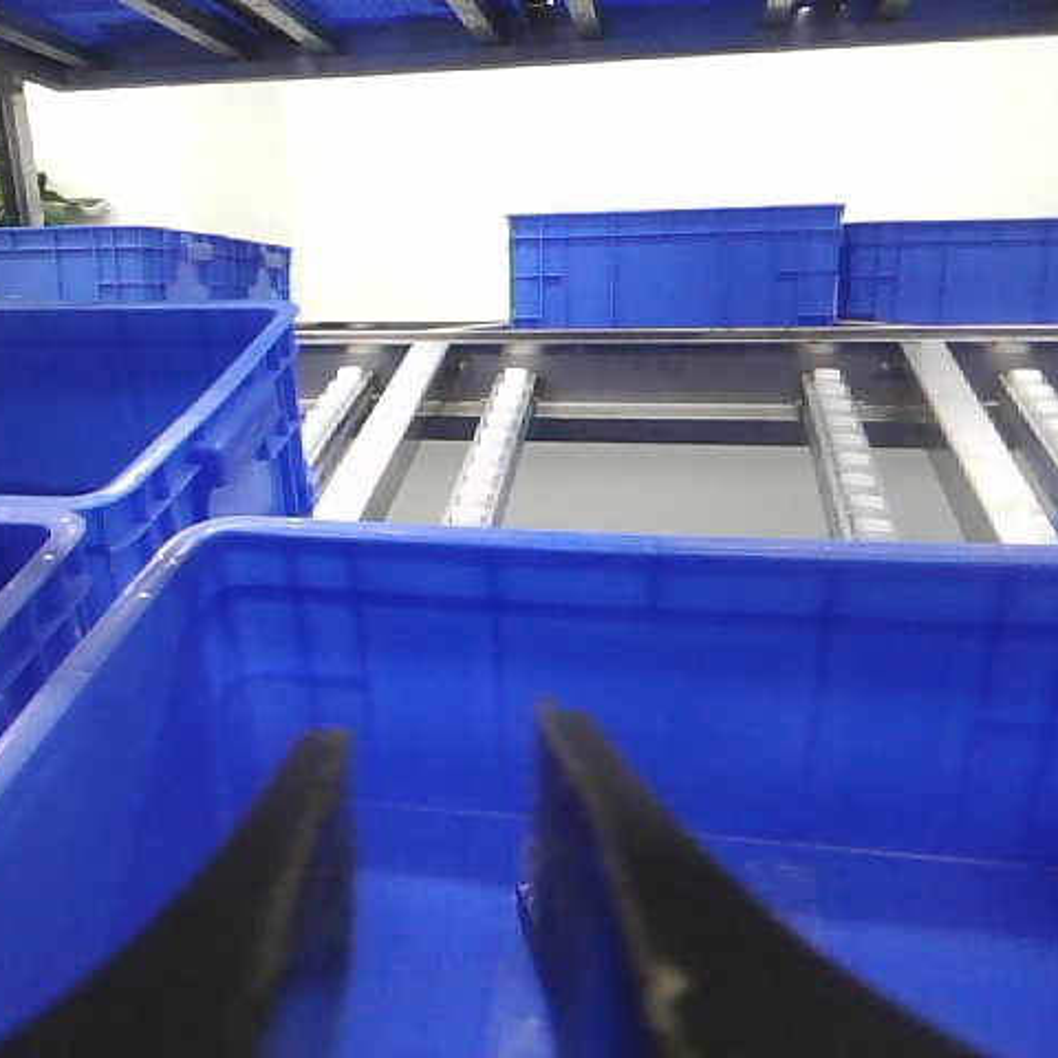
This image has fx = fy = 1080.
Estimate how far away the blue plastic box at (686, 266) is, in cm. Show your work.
Physical span: about 36.8 cm
Edge pixels: (511, 268), (838, 265)
Span in pixels = sqrt((838 - 511)^2 + (268 - 265)^2) = 327 px
Depth = focal length * physical span / span in pixels = 1080 * 36.8 / 327 = 121.5 cm
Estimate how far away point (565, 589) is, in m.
0.452
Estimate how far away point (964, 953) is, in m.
0.433
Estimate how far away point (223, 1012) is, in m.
0.066
